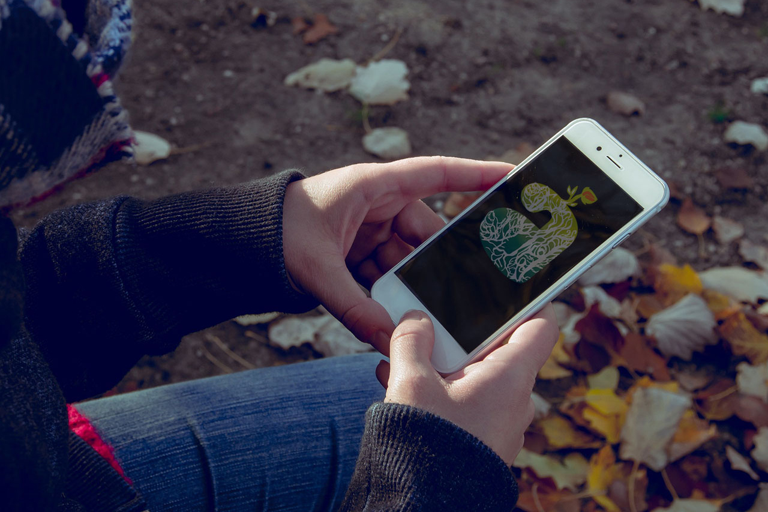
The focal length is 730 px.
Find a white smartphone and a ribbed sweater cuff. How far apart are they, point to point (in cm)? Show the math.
White smartphone: at (523, 240), depth ≈ 37.0 cm
Ribbed sweater cuff: at (207, 254), depth ≈ 33.4 cm
Offset in the image plane ≈ 15.2 cm
Depth offset = 37.0 - 33.4 = 3.6 cm
Total distance = √(offset in the image plane² + depth offset²) = √(15.2² + 3.6²) = 15.6 cm
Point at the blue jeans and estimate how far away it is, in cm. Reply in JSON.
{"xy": [244, 437], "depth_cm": 34.0}
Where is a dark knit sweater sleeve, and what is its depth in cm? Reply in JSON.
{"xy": [150, 275], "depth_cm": 32.3}
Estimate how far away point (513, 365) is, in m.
0.31
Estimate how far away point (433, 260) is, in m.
0.38
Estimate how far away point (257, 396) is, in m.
0.35
